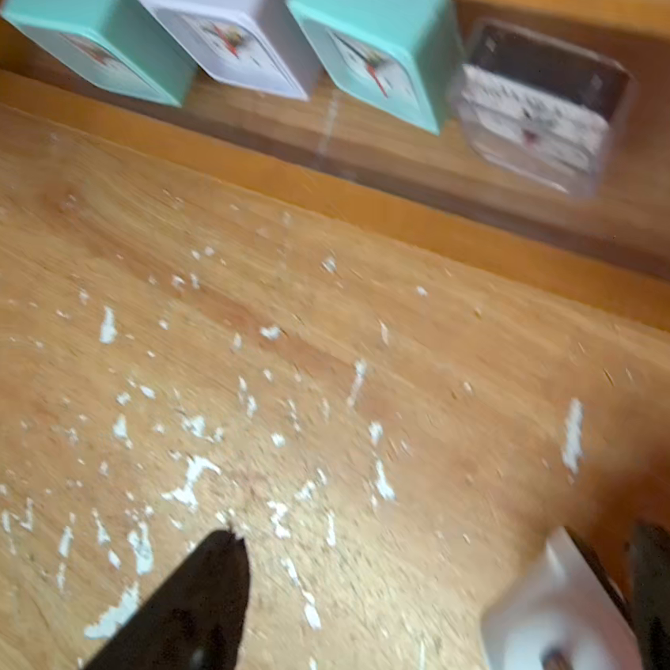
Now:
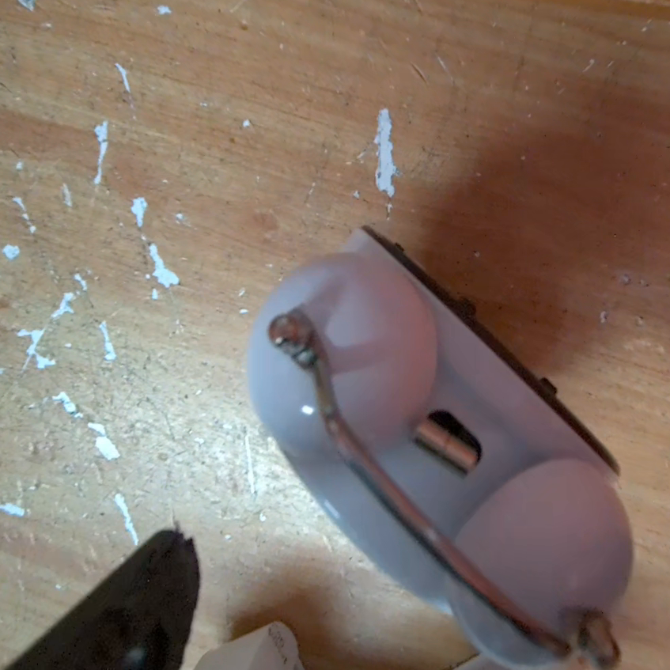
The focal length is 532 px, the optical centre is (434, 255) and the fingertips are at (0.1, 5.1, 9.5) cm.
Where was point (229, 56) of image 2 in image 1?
[463, 333]
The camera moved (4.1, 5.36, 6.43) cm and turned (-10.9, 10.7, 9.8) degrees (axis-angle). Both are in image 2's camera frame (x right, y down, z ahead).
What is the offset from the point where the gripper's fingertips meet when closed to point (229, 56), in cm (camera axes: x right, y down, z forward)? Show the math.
In image 1: (463, 333)
Lens distortion: small, but non-square pixels can throw off triangulation
Estimated depth ≈ 18.9 cm
Right of the camera ≈ -7.3 cm
Down from the camera ≈ -6.6 cm
Offset = (right, down, depth) − fingertips = (-7.3, -6.6, 18.9) − (0.1, 5.1, 9.5) = (-7.4, -11.7, 9.4) cm
Between the fingers? no
